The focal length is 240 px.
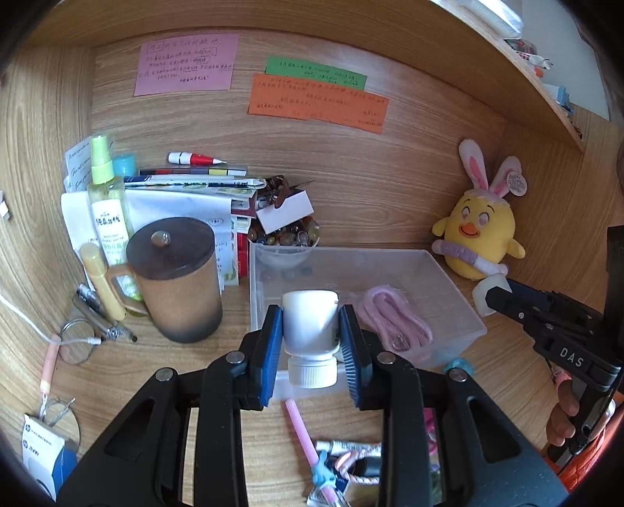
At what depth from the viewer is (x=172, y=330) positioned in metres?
0.21

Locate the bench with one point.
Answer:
(506,370)

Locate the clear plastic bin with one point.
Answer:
[447,273]

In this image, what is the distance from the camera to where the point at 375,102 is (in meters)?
0.31

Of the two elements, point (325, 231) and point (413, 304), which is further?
point (325, 231)

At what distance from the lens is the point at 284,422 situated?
0.18 meters

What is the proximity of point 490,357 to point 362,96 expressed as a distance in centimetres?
44.1

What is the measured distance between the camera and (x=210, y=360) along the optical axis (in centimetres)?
22.0

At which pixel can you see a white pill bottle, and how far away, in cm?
[309, 325], 10.9 cm

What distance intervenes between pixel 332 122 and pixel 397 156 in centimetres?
13.1

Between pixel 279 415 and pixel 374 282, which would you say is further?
pixel 374 282

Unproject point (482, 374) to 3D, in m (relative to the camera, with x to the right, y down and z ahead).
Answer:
(0.239, 0.171, 0.239)

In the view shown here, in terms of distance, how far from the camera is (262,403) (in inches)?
2.49

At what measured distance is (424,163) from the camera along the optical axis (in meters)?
0.39

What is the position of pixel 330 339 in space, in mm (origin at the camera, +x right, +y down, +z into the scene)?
(9, 42, 110)

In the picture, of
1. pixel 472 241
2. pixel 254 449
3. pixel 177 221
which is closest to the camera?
pixel 254 449

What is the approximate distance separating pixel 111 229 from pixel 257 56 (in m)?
0.28

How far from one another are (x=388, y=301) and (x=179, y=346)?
26.8 centimetres

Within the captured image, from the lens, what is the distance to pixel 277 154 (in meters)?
0.33

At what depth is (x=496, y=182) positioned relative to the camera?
0.36m
